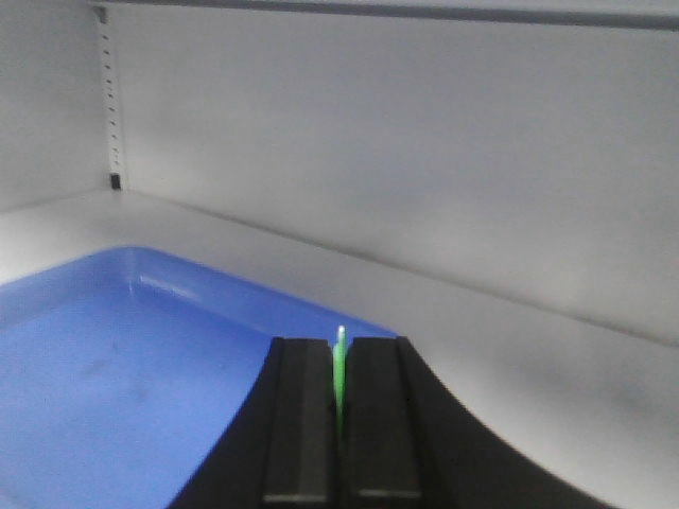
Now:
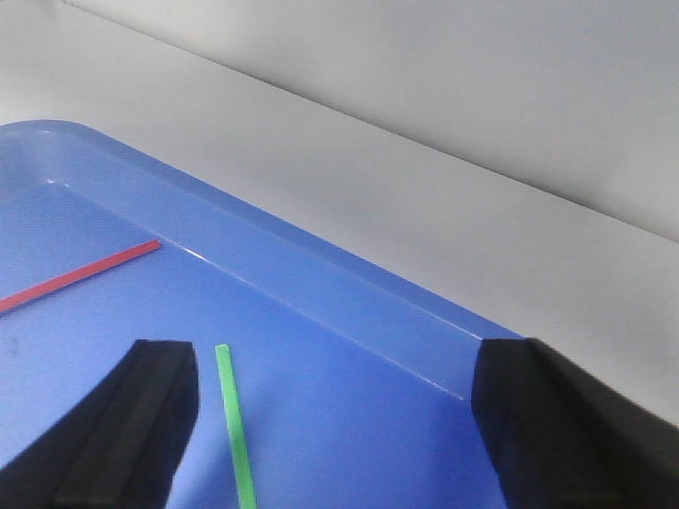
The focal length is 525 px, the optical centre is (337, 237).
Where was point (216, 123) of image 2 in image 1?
[226, 243]
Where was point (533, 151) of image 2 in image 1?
[422, 242]
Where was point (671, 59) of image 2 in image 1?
[477, 180]
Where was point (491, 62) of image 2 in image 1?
[388, 192]
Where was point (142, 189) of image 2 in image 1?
[181, 266]
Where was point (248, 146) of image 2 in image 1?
[246, 254]
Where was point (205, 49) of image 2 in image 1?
[221, 204]
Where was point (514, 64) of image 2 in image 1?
[400, 192]
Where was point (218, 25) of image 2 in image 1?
[229, 189]
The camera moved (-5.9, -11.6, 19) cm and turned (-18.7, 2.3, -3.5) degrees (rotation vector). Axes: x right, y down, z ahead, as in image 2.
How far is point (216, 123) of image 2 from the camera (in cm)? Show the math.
Same point in image 1: (226, 243)
Lens distortion: small
Without the rotation = (226, 243) rotated by (18.7, -2.3, 3.5) degrees = (202, 57)
Parallax in y = 57 - 123 = -66 px
Pixels from centre = 57 - 237 = -180 px
Depth = (focal length * move down - pixels from centre * move ahead) / parallax = (525 * (-11.6) - (-180) * 19) / (-66) = (-6090 - (-3420)) / (-66) = -2670 / (-66) = 40.5 cm
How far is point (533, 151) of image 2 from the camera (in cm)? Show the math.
Same point in image 1: (422, 242)
Lens distortion: small
Without the rotation = (422, 242) rotated by (18.7, -2.3, 3.5) degrees = (409, 70)
Parallax in x = 409 - 533 = -124 px
Pixels from centre = 409 - 337 = 72 px
Depth = (focal length * move right - pixels from centre * move ahead) / parallax = (525 * (-5.9) - 72 * 19) / (-124) = (-3097.5 - 1368) / (-124) = -4465.5 / (-124) = 36.0 cm
